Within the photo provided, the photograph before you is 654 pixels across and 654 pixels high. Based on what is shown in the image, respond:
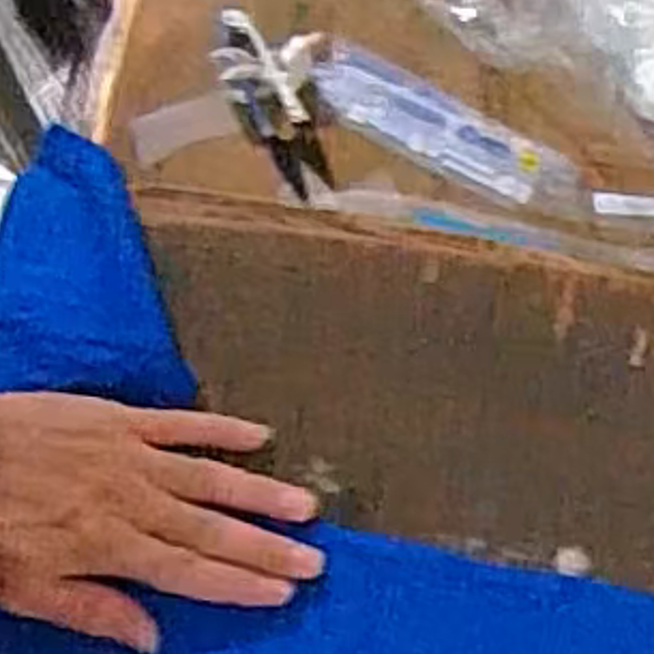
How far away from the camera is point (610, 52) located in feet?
2.31

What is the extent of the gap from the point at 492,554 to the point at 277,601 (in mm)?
101

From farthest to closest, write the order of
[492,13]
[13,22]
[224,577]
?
[13,22] > [492,13] > [224,577]

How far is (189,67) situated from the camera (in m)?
0.72

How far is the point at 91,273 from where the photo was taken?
2.082 ft

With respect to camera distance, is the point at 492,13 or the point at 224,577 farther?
the point at 492,13

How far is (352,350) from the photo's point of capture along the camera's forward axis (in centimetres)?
62.6

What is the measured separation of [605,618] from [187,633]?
0.19 metres

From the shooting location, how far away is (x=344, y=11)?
2.372 feet

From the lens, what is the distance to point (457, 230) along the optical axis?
67.9 cm

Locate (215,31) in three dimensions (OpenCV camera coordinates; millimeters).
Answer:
(-65, -174, 726)

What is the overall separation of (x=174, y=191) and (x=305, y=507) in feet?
0.63

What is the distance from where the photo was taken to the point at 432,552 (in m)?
0.59

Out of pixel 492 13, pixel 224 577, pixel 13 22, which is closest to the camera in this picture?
pixel 224 577

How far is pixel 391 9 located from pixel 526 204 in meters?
0.14

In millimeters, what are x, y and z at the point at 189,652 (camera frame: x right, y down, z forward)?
(-62, 147, 580)

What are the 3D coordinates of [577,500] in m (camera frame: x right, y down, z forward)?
(0.118, 0.081, 0.608)

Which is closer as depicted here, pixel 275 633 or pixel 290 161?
pixel 275 633

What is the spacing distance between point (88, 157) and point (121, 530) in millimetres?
202

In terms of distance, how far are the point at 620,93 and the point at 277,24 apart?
0.664 ft

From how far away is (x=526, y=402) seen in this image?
62.5 cm

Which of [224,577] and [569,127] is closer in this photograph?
[224,577]

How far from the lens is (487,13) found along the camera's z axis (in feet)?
2.17
